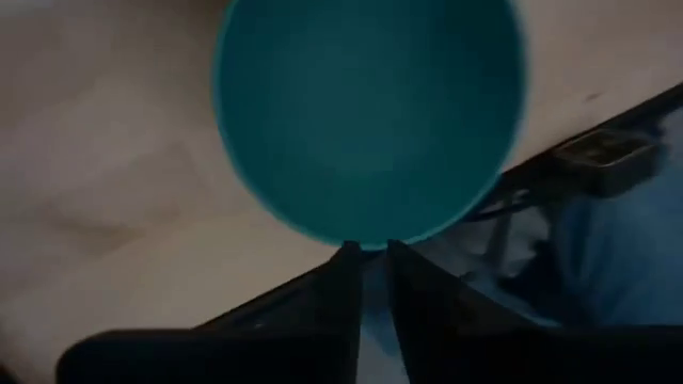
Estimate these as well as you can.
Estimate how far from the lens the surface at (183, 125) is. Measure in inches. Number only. 8.2
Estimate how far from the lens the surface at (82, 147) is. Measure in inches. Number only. 7.8
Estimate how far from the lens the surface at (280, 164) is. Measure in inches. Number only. 7.4
